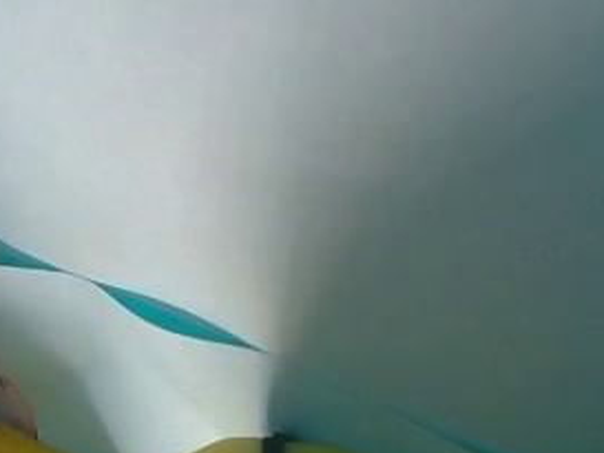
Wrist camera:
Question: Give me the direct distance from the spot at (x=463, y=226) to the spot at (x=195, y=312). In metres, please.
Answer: ~0.041 metres

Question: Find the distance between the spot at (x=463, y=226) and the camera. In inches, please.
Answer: ~2.5 inches

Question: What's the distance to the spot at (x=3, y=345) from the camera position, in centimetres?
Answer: ~14.5 centimetres

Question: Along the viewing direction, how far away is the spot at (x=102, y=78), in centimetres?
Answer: ~8.9 centimetres

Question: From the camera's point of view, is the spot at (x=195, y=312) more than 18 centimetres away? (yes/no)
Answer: no

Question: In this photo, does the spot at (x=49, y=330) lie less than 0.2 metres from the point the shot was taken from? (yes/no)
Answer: yes

